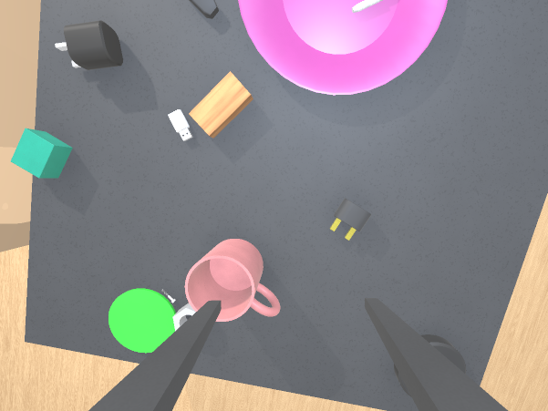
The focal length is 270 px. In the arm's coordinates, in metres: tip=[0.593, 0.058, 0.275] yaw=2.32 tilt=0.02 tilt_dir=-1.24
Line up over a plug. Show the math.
Plug: pixel (92, 46)
Where the gripper would land: (294, 226)
Offset right in the image ≈ -0.214 m
Offset up in the image ≈ 0.205 m
Image right, in the arm's axes = (cos(yaw), sin(yaw)) = (cos(2.32), sin(2.32)) = (-0.681, 0.732)
Image up, in the arm's axes = (-sin(yaw), cos(yaw)) = (-0.732, -0.681)
Move = offset right × image right + offset up × image up = -0.214 × (-0.681, 0.732) + 0.205 × (-0.732, -0.681) = (-0.004, -0.296) m
Target = tip + move = (0.593, 0.058) + (-0.004, -0.296) = (0.589, -0.238) m
Distance to move = √((-0.004)² + (-0.296)²) = 0.296 m
Lined up before the move (within 0.02 m)? 0.296 ≥ 0.02, so no
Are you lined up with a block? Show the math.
Block: pixel (221, 105)
Where the gripper would land: (294, 226)
Offset right in the image ≈ -0.083 m
Offset up in the image ≈ 0.146 m
Image right, in the arm's axes = (cos(yaw), sin(yaw)) = (cos(2.32), sin(2.32)) = (-0.681, 0.732)
Image up, in the arm's axes = (-sin(yaw), cos(yaw)) = (-0.732, -0.681)
Move = offset right × image right + offset up × image up = -0.083 × (-0.681, 0.732) + 0.146 × (-0.732, -0.681) = (-0.050, -0.160) m
Target = tip + move = (0.593, 0.058) + (-0.050, -0.160) = (0.543, -0.102) m
Distance to move = √((-0.050)² + (-0.160)²) = 0.168 m
Lined up (within 0.02 m)? 0.168 ≥ 0.02, so no
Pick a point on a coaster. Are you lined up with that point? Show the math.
Coaster: pixel (141, 320)
Where the gripper would land: (294, 226)
Offset right in the image ≈ -0.210 m
Offset up in the image ≈ -0.129 m
Image right, in the arm's axes = (cos(yaw), sin(yaw)) = (cos(2.32), sin(2.32)) = (-0.681, 0.732)
Image up, in the arm's axes = (-sin(yaw), cos(yaw)) = (-0.732, -0.681)
Move = offset right × image right + offset up × image up = -0.210 × (-0.681, 0.732) + (-0.129) × (-0.732, -0.681) = (0.237, -0.066) m
Target = tip + move = (0.593, 0.058) + (0.237, -0.066) = (0.830, -0.008) m
Distance to move = √(0.237² + (-0.066)²) = 0.246 m
Lined up (within 0.02 m)? 0.246 ≥ 0.02, so no
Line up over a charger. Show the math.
Charger: pixel (350, 217)
Where the gripper would land: (294, 226)
Offset right in the image ≈ 0.067 m
Offset up in the image ≈ 0.014 m
Image right, in the arm's axes = (cos(yaw), sin(yaw)) = (cos(2.32), sin(2.32)) = (-0.681, 0.732)
Image up, in the arm's axes = (-sin(yaw), cos(yaw)) = (-0.732, -0.681)
Move = offset right × image right + offset up × image up = 0.067 × (-0.681, 0.732) + 0.014 × (-0.732, -0.681) = (-0.056, 0.040) m
Target = tip + move = (0.593, 0.058) + (-0.056, 0.040) = (0.537, 0.098) m
Distance to move = √((-0.056)² + 0.040²) = 0.069 m
Lined up before the move (within 0.02 m)? 0.069 ≥ 0.02, so no
